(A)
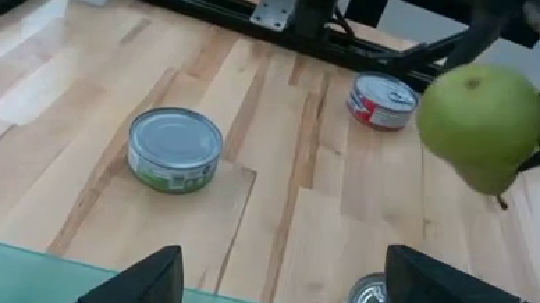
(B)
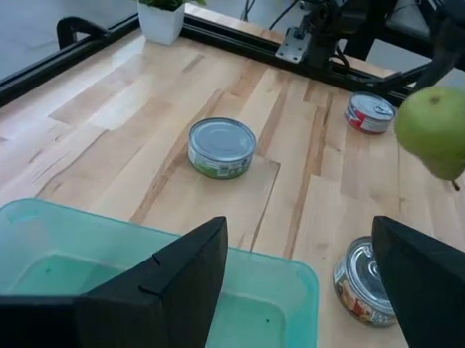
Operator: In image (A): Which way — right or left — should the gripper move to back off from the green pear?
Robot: left
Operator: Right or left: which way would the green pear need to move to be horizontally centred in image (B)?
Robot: left
